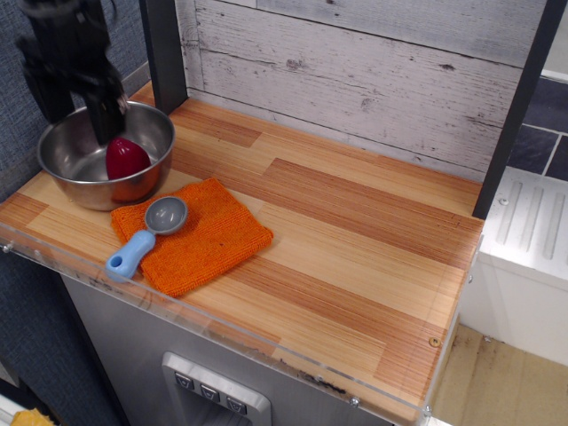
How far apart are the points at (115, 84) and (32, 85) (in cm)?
8.4
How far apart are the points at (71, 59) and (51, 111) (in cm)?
7.2
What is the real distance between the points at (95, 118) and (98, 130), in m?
0.01
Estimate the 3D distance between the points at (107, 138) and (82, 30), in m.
0.08
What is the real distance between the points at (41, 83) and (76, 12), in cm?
7.7
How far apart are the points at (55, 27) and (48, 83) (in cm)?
7.5
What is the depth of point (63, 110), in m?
0.46
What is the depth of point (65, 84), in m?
0.42
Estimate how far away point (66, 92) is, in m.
0.46
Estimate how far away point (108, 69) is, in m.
0.40
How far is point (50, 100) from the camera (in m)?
0.45
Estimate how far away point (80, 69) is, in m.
0.40
